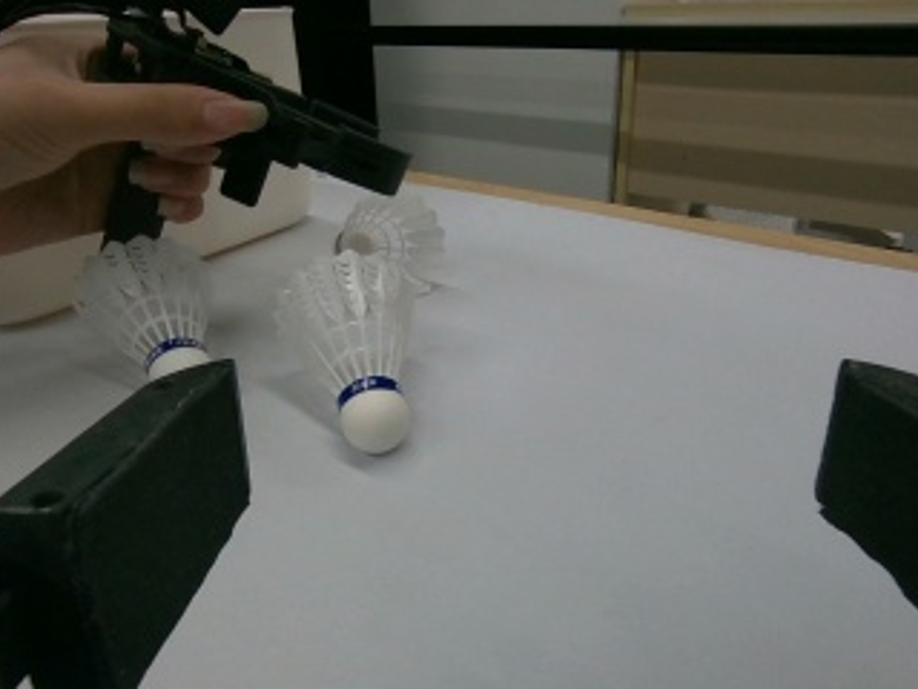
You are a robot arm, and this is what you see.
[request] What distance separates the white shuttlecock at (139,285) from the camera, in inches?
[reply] Approximately 10.9in.
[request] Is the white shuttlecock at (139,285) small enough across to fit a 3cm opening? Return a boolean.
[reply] False
